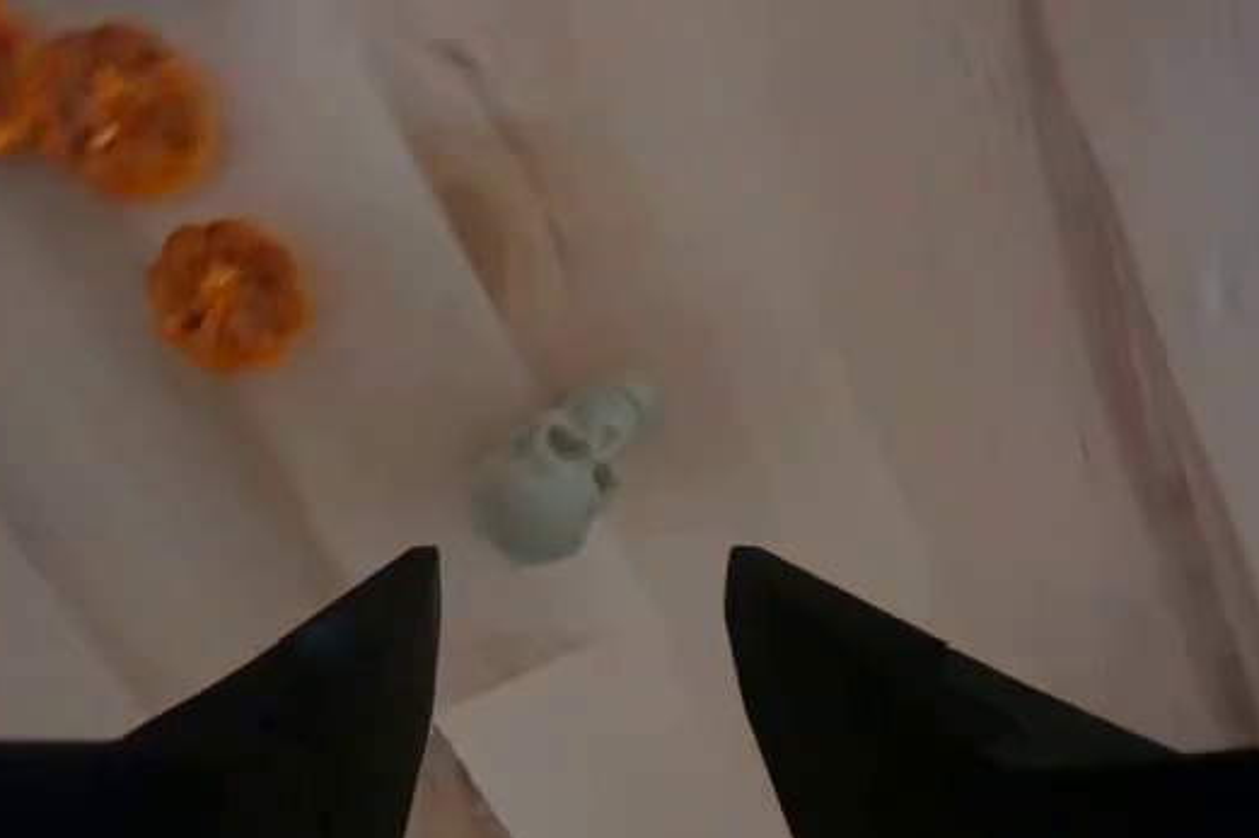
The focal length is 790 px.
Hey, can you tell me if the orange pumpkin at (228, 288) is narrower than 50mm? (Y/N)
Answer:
Y
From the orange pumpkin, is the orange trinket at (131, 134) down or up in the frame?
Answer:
up
